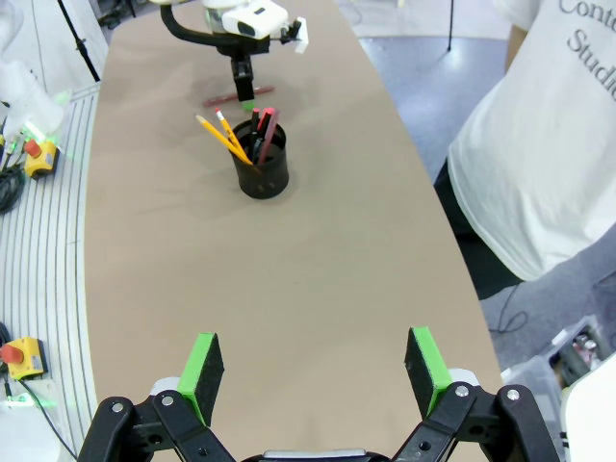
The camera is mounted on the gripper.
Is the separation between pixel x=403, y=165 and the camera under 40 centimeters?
Nope
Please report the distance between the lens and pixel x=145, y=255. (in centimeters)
51.0 centimeters
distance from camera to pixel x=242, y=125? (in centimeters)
48.4 centimeters
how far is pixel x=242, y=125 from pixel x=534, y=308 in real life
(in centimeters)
158.6 centimeters
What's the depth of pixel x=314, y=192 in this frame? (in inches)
21.8 inches
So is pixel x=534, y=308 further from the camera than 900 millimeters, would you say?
Yep
